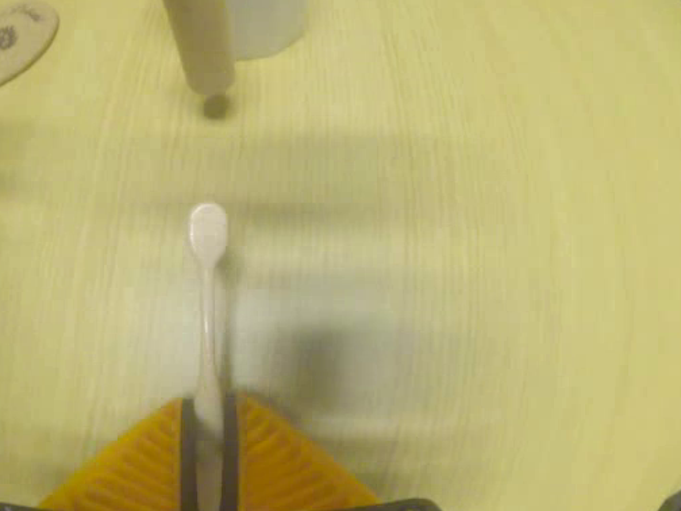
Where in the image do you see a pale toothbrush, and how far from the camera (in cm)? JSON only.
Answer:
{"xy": [206, 294], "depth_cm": 15.5}

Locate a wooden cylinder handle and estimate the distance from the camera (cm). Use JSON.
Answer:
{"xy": [192, 11], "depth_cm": 12.0}

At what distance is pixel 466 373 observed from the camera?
177 mm

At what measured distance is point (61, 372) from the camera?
0.149 m

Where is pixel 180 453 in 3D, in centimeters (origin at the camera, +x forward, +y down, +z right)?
(10.7, 6.6, -4.1)

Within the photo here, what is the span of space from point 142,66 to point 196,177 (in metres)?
0.084

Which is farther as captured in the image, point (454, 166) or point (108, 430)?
point (454, 166)

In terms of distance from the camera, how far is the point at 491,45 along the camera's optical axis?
0.749ft

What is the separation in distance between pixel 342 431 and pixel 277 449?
55 mm

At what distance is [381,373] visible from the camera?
0.172 metres

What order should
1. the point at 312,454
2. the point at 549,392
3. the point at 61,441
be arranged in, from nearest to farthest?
1. the point at 312,454
2. the point at 61,441
3. the point at 549,392

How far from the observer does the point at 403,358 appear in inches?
6.88

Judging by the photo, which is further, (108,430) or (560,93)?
(560,93)

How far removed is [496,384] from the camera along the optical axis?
178mm

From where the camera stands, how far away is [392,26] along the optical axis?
22.1 centimetres

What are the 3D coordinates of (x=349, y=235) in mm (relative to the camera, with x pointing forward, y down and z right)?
(184, -9, 4)

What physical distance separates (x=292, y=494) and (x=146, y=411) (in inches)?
3.51

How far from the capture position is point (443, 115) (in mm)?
208

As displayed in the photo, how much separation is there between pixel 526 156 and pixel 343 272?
0.121 m
